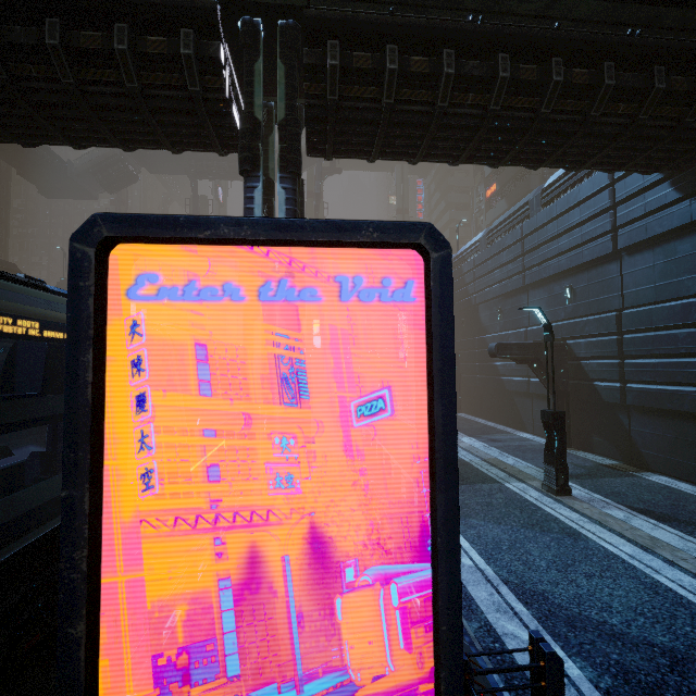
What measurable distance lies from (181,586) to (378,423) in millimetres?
19210

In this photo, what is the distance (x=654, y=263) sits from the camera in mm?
12391

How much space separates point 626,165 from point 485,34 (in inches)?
252

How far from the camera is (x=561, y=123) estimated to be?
912 cm

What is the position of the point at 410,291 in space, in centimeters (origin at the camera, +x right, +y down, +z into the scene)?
(700, -627, 3897)

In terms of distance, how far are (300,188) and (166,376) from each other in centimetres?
670

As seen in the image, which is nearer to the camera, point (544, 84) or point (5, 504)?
point (5, 504)

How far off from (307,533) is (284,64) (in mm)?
11012

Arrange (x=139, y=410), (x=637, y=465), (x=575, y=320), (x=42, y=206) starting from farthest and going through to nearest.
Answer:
(x=42, y=206) > (x=575, y=320) > (x=637, y=465) > (x=139, y=410)

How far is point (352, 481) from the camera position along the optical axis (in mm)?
11672

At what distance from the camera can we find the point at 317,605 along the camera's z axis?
5746 millimetres

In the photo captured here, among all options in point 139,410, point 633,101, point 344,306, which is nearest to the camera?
point 139,410

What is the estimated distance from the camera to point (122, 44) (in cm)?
731

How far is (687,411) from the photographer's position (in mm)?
11117

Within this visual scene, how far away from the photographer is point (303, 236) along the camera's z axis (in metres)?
2.24

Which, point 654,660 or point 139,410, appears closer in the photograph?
point 654,660

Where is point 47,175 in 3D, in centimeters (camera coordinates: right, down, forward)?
(-3454, -1980, 3997)

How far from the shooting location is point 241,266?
777 cm

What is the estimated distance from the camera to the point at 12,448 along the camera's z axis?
1116 centimetres

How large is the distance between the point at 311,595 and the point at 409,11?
12.4 meters

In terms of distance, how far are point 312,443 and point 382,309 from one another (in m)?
23.7

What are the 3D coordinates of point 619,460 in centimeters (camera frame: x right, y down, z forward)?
(1091, 453, 1399)

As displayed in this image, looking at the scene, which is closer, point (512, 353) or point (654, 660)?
point (654, 660)
